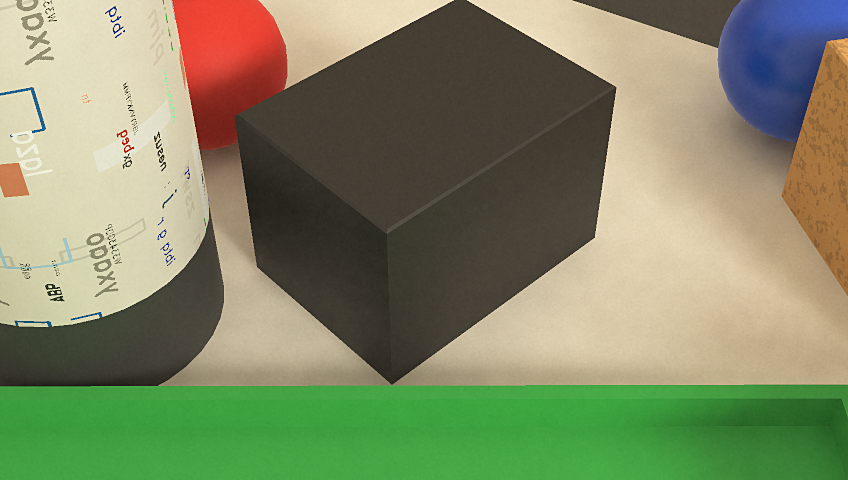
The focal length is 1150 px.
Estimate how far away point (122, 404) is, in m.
0.348
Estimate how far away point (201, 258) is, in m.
0.365
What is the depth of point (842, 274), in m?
0.399
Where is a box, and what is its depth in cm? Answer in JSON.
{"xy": [425, 180], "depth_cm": 33.8}
